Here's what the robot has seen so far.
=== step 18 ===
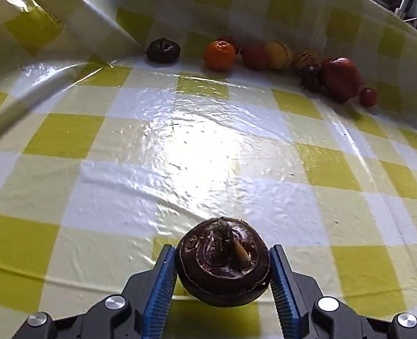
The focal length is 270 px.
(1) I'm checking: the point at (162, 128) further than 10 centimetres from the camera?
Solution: Yes.
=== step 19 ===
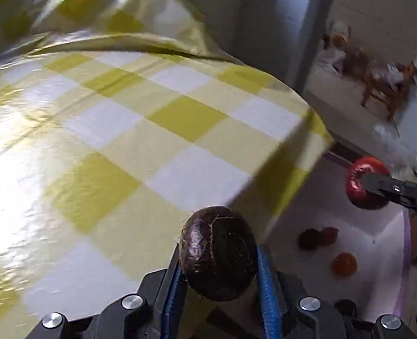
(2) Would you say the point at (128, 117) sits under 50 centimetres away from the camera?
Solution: Yes.
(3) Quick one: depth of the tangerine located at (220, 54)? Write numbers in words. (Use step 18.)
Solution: Thirty-one centimetres.
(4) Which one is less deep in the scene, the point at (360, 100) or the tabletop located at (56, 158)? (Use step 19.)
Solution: The tabletop located at (56, 158).
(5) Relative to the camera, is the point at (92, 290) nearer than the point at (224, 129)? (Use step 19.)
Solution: Yes.
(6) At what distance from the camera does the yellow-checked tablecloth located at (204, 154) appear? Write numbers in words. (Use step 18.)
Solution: Twenty centimetres.
